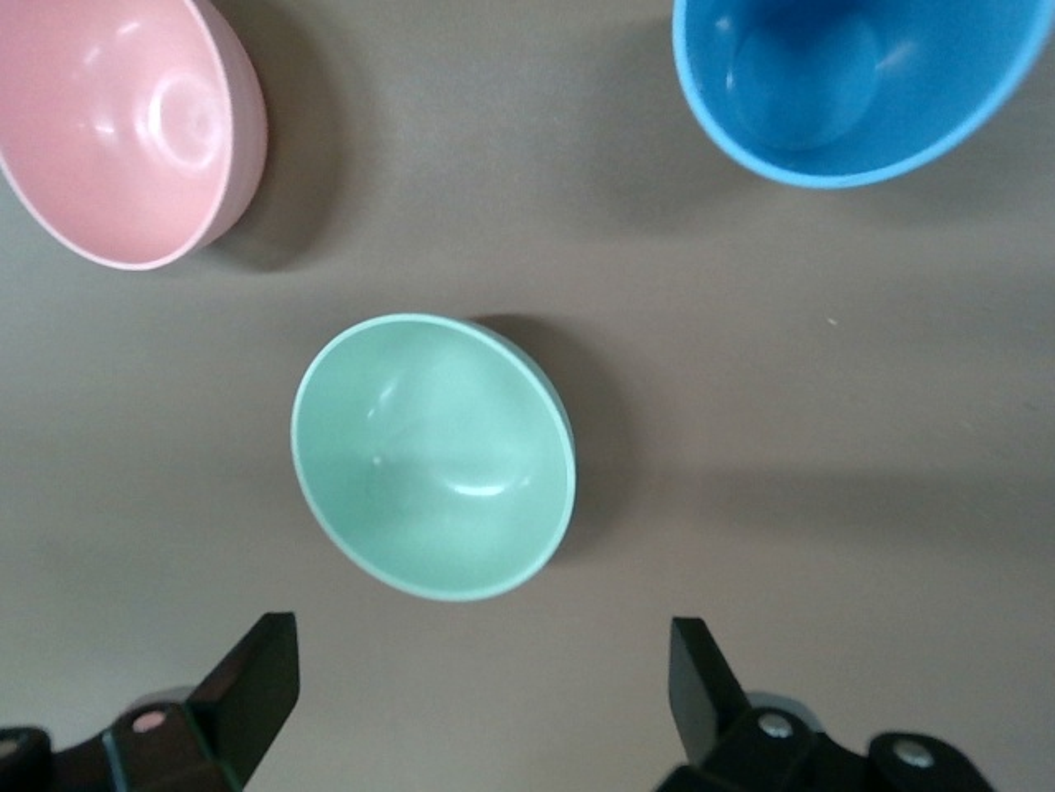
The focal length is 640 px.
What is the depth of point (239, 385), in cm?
36.8
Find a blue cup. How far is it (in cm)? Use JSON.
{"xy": [818, 91], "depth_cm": 24.2}
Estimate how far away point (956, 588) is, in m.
0.288
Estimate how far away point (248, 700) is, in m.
0.123
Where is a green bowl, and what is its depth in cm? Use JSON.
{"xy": [434, 449], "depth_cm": 33.8}
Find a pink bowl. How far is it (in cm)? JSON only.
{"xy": [134, 124], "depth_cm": 31.9}
